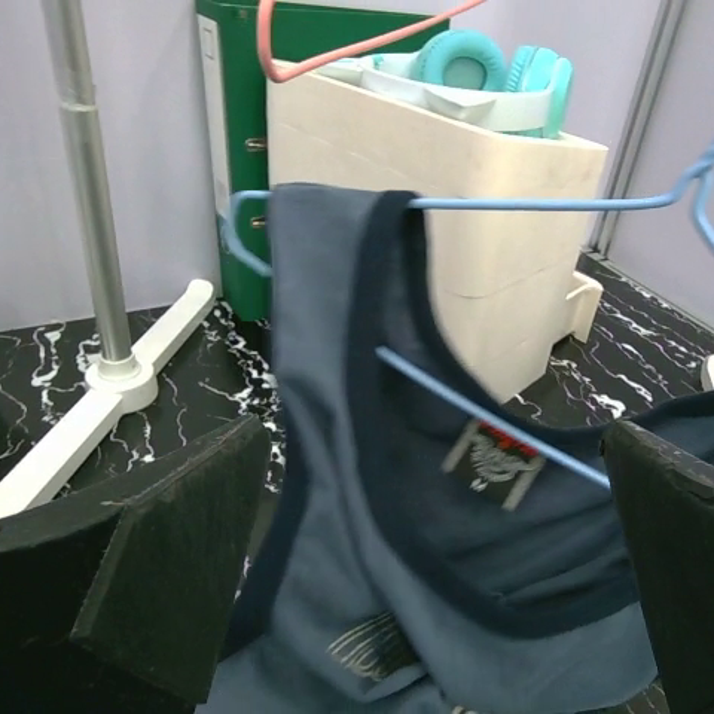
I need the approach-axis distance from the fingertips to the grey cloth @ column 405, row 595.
0.009 m
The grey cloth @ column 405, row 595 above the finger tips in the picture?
no
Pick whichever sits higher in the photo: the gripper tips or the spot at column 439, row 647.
the gripper tips
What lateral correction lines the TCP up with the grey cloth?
left by 0.017 m
